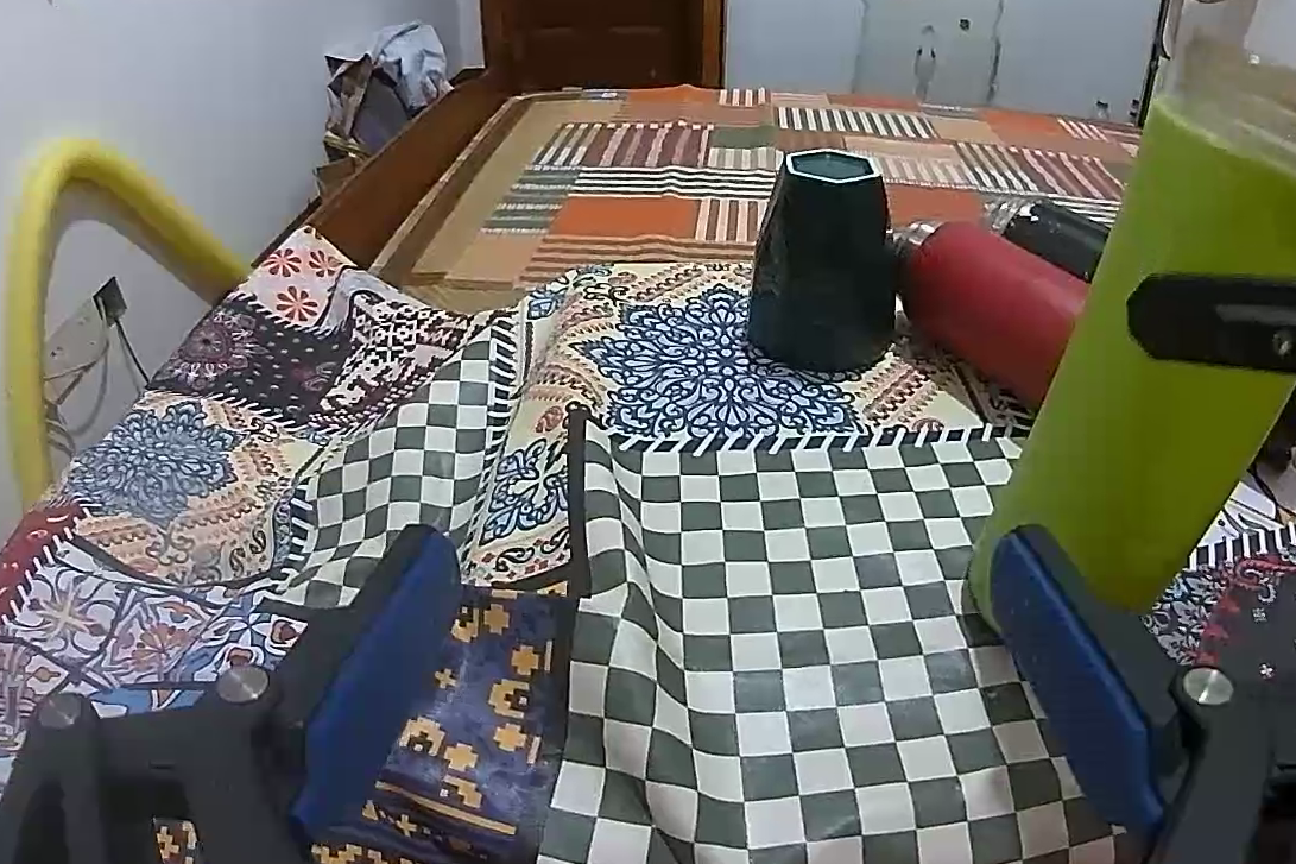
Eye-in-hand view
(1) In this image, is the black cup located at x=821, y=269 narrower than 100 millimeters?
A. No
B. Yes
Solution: B
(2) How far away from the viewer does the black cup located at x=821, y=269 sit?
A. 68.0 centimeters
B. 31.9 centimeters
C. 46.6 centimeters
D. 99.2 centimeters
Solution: B
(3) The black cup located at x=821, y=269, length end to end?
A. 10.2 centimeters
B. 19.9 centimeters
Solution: A
